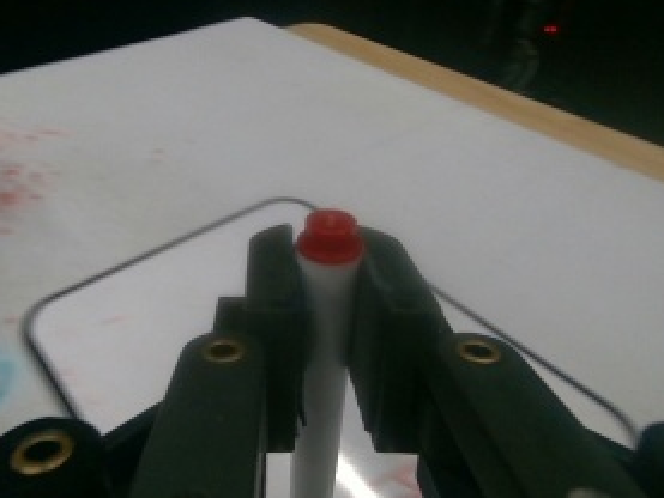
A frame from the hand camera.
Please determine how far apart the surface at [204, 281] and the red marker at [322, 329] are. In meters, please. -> around 0.16 meters
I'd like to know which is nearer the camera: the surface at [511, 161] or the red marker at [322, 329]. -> the red marker at [322, 329]
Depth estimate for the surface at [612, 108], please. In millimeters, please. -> around 1719 millimeters
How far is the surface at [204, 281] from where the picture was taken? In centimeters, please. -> around 24 centimeters
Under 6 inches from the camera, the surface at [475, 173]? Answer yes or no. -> no
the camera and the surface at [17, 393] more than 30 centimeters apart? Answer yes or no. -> no
